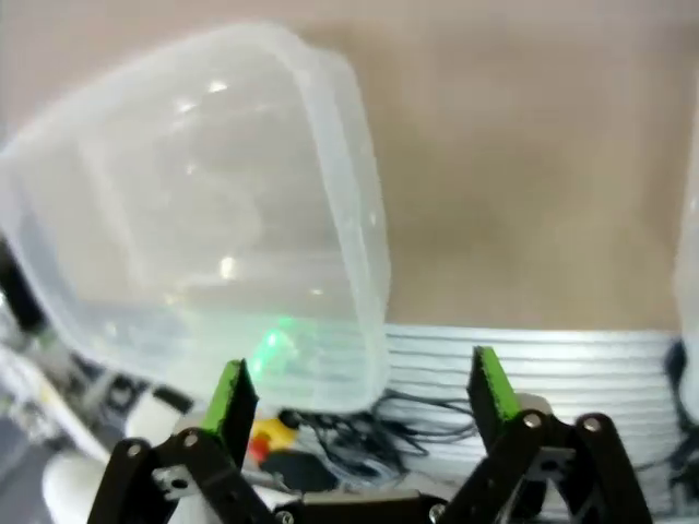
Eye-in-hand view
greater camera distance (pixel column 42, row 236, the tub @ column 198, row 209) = pixel column 42, row 236
